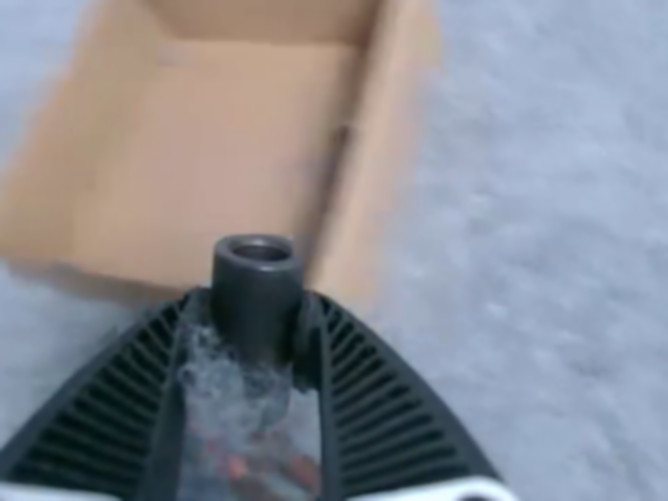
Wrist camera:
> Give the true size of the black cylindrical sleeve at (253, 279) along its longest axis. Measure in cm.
2.6 centimetres
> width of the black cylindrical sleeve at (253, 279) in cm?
1.7 centimetres
